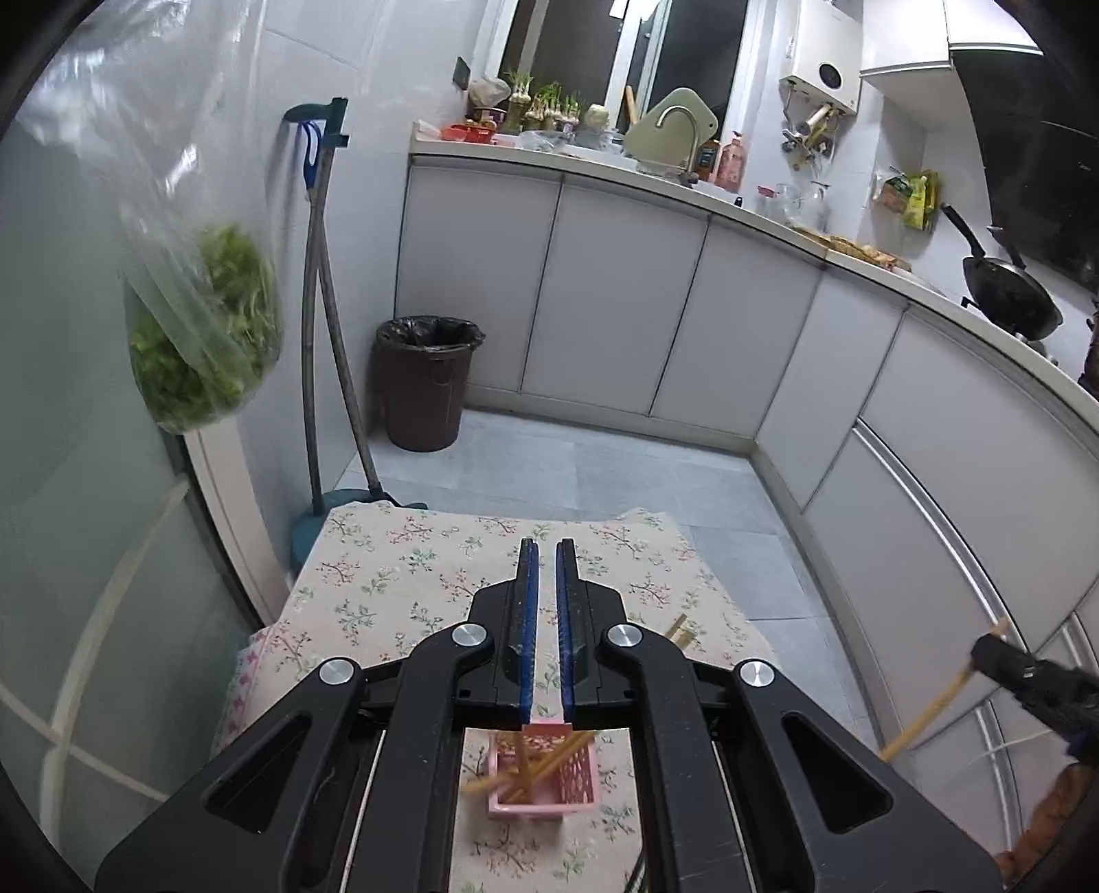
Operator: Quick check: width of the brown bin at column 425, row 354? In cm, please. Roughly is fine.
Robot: 22
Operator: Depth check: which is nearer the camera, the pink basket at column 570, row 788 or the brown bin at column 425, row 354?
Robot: pink basket
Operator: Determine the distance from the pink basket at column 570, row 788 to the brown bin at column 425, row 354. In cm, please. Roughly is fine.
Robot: 88
